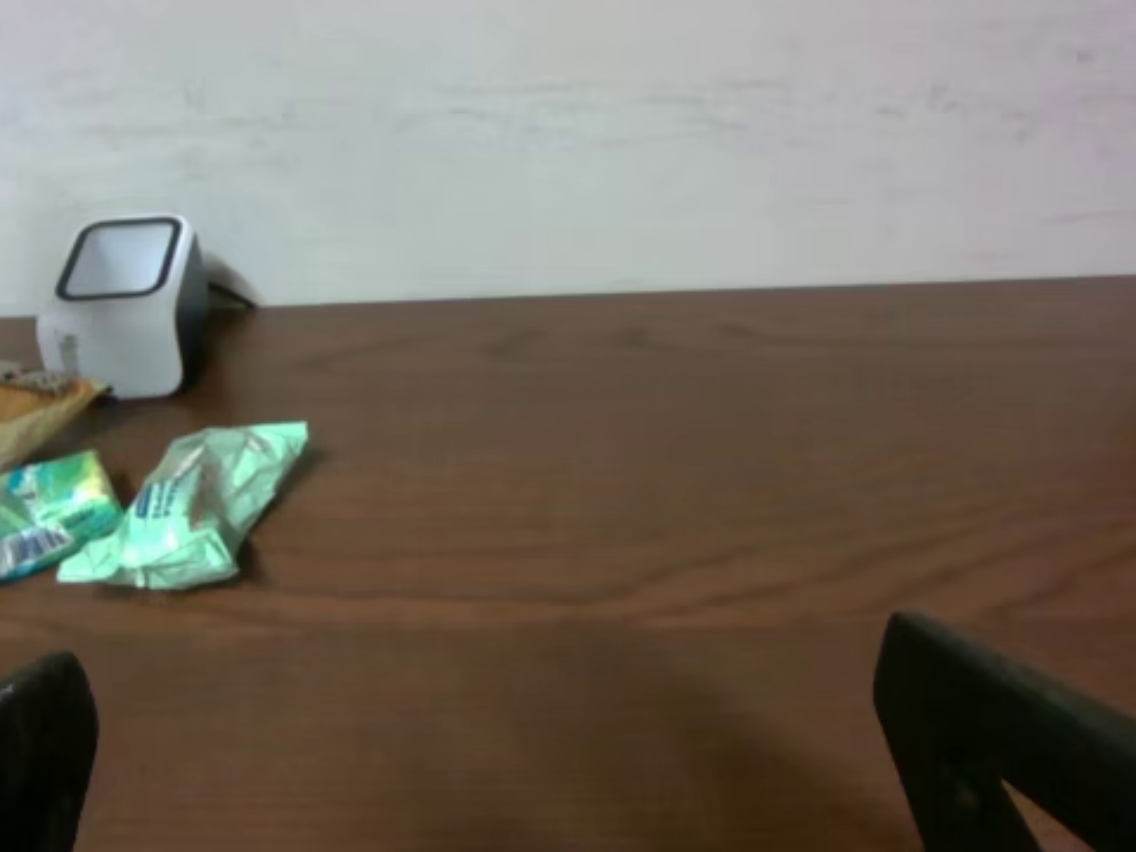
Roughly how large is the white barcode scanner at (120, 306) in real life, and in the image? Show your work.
Actual size ≈ 9.8 cm
Endpoints: (50, 306), (207, 306)
Size in the image = 207 - 50 = 157 px
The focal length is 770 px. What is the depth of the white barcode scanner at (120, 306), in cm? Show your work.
Distance = focal length × actual size / size in the image = 770 × 9.8 / 157 = 48.1 cm
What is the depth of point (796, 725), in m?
0.269
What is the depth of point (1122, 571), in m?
0.324
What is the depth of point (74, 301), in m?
0.477
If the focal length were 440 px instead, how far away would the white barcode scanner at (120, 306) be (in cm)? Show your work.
Distance = focal length × actual size / size in the image = 440 × 9.8 / 157 = 27.5 cm
